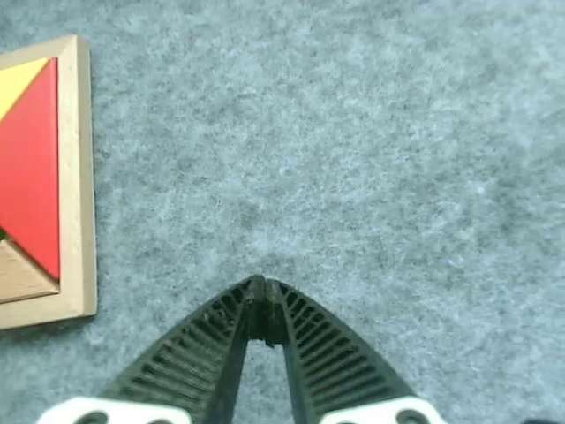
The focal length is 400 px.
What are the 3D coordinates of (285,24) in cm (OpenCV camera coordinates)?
(-0.3, -7.7, 16.3)

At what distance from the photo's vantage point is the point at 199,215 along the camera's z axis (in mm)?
152

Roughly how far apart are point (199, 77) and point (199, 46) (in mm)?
15

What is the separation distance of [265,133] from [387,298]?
0.248 feet

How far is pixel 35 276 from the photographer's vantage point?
150 mm

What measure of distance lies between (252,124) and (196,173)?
1.15 inches

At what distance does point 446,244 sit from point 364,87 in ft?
0.213

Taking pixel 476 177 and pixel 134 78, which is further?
pixel 134 78

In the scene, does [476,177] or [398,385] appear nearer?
[398,385]

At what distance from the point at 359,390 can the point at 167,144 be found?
0.121 meters

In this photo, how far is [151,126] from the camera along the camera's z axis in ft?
0.541

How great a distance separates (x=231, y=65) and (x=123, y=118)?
0.167ft

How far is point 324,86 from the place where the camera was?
0.504 ft

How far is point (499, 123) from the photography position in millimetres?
135

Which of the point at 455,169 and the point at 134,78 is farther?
the point at 134,78

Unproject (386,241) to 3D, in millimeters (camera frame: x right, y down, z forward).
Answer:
(32, 10, 137)

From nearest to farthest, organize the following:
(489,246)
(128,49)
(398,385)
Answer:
(398,385)
(489,246)
(128,49)

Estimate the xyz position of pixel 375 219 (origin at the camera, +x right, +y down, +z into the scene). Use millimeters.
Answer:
(29, 2, 139)

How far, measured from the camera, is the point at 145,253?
154mm

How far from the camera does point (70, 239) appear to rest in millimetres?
151

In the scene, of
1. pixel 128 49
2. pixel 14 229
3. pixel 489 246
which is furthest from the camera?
pixel 128 49

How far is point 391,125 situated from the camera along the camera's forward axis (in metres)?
0.144

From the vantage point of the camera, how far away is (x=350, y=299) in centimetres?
13.6
